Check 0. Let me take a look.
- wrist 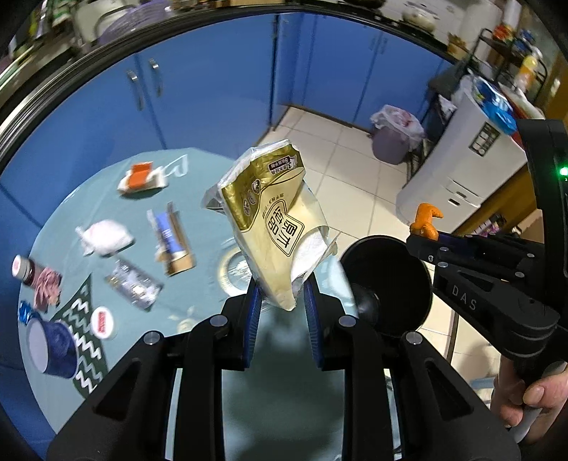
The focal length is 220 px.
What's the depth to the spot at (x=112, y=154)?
35.9cm

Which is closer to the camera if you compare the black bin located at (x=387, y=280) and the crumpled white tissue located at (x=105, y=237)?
the crumpled white tissue

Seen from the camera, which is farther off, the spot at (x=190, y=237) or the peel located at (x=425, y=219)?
the spot at (x=190, y=237)

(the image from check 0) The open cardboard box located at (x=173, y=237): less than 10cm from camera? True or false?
false

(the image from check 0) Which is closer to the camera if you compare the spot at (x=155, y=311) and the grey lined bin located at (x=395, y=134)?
the spot at (x=155, y=311)

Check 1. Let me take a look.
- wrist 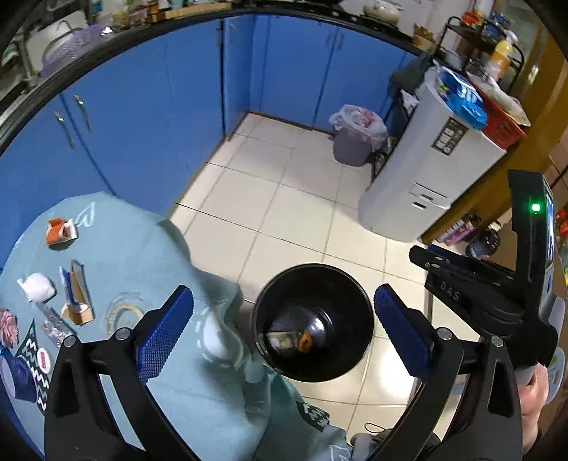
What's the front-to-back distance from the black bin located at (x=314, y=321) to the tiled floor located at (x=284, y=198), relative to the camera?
49.7cm

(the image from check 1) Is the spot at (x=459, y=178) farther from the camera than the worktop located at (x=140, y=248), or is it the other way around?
the spot at (x=459, y=178)

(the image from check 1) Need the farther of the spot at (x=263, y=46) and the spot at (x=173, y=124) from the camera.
the spot at (x=263, y=46)

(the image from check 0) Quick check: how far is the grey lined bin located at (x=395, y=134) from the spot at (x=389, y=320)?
99.4cm

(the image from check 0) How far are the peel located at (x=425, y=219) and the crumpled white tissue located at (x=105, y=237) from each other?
34.6cm

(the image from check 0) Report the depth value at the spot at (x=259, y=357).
18.9cm

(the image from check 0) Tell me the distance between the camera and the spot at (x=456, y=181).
68.7cm

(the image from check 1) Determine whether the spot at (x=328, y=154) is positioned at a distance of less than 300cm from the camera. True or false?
true

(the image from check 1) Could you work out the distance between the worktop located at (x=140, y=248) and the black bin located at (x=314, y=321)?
48.2cm

